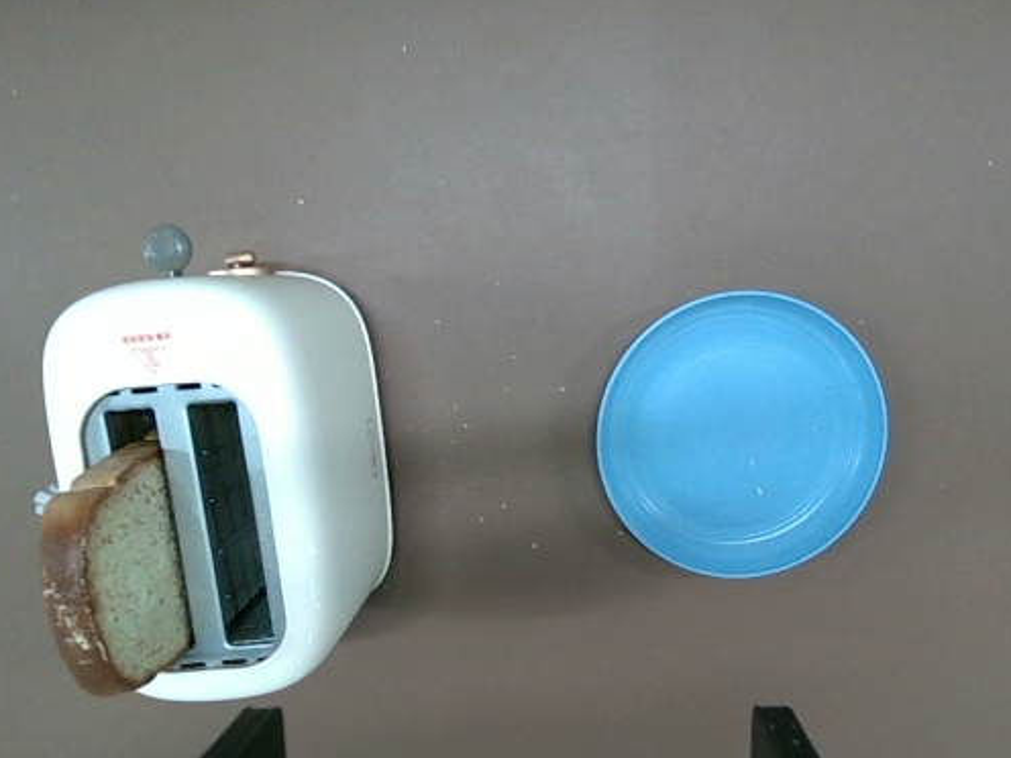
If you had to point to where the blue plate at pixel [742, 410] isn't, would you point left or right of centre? left
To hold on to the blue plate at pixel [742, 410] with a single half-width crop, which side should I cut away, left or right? left
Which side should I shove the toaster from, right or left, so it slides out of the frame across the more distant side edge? left
